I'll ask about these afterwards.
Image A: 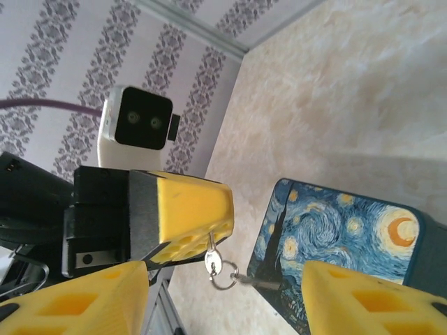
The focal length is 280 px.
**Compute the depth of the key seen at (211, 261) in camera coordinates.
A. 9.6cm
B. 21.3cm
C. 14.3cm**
C

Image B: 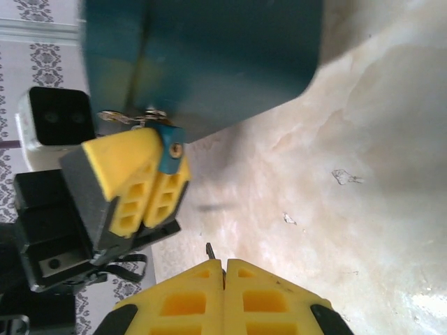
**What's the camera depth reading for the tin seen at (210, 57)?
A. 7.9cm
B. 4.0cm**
A

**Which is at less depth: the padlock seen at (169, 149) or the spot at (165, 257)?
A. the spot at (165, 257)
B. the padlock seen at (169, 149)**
B

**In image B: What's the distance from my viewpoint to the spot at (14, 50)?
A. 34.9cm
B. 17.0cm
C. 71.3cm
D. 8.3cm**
C

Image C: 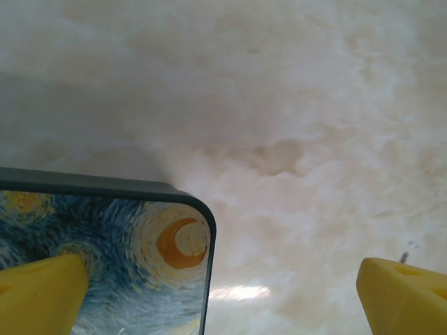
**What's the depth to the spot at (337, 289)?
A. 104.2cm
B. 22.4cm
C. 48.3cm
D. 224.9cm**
B

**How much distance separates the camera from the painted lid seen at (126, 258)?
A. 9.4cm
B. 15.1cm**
A

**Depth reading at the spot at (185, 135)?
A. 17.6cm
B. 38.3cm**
A

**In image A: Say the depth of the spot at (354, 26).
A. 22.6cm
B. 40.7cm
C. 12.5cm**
B

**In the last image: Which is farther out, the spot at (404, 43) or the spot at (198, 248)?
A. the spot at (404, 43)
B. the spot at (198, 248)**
A

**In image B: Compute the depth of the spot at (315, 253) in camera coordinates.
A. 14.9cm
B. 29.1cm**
A

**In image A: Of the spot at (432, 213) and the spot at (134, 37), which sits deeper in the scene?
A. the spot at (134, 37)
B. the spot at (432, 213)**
A

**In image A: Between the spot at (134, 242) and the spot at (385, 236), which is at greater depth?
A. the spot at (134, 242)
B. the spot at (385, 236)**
B

